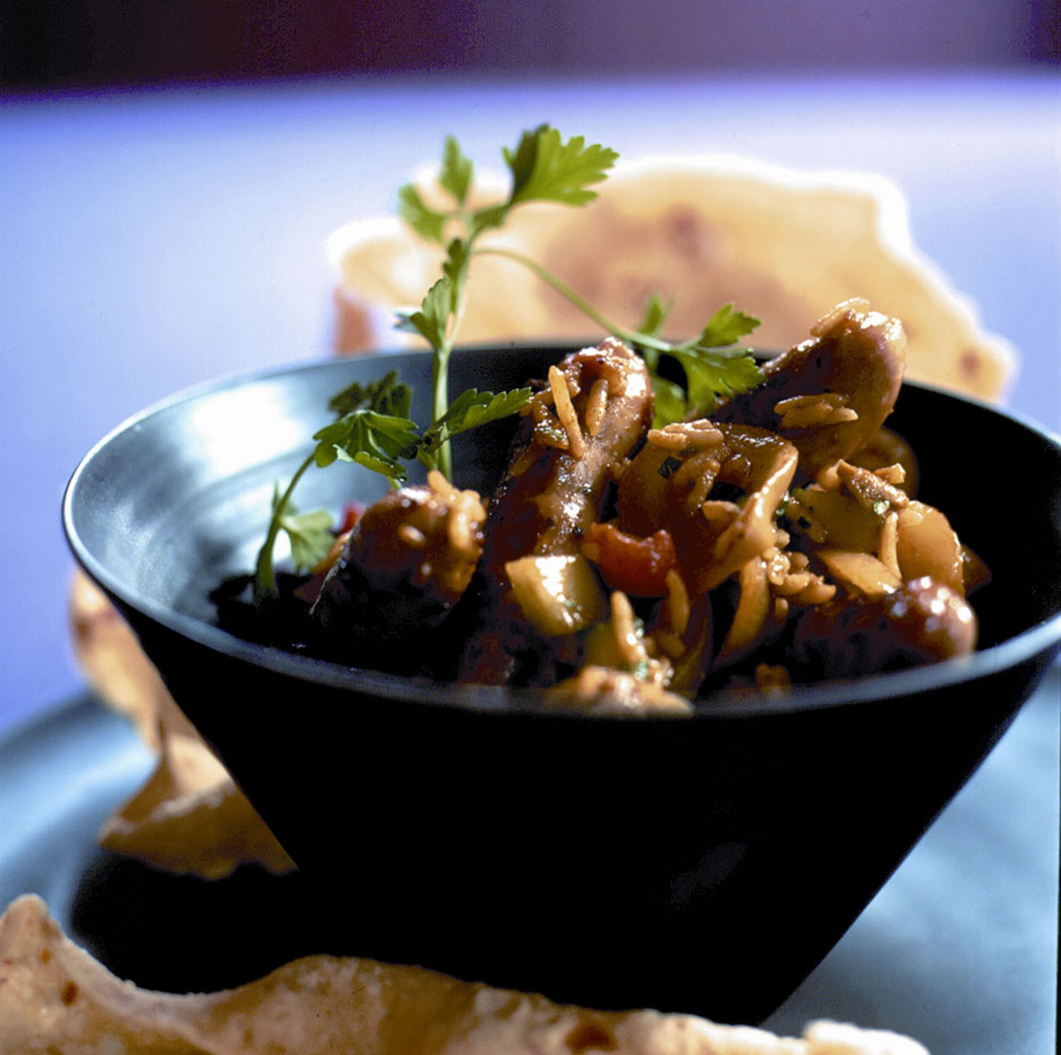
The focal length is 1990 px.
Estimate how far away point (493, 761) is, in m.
0.28
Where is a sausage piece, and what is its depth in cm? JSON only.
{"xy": [552, 500], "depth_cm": 32.0}
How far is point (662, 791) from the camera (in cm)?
28.0
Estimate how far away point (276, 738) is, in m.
0.30
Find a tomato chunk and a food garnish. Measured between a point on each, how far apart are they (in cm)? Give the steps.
Tomato chunk: at (631, 560), depth ≈ 31.3 cm
Food garnish: at (440, 320), depth ≈ 35.8 cm
Gap across the image ≈ 5.3 cm
Depth gap = 35.8 − 31.3 = 4.5 cm
Distance = √(gap across the image² + depth gap²) = √(5.3² + 4.5²) = 7.0 cm
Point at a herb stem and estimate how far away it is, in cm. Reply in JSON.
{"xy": [576, 299], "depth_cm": 36.3}
